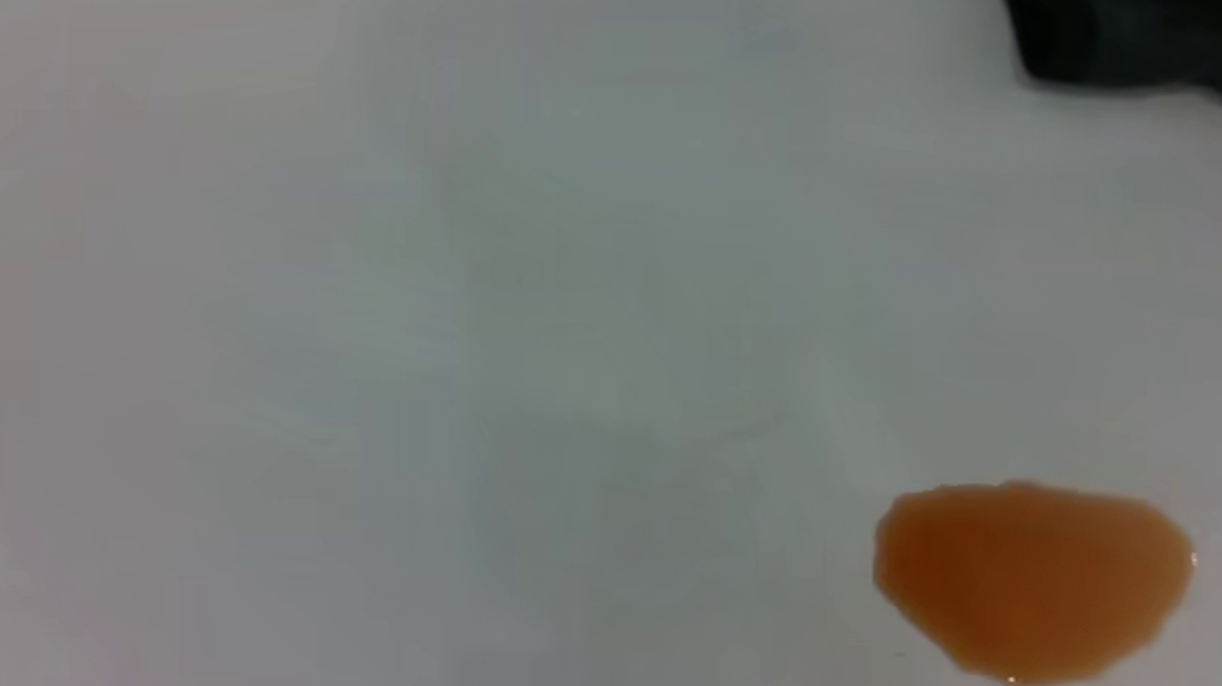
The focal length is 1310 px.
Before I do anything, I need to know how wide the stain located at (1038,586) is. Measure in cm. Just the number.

3.9

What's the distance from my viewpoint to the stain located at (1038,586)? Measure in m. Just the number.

0.244

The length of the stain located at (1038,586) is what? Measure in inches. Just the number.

2.2

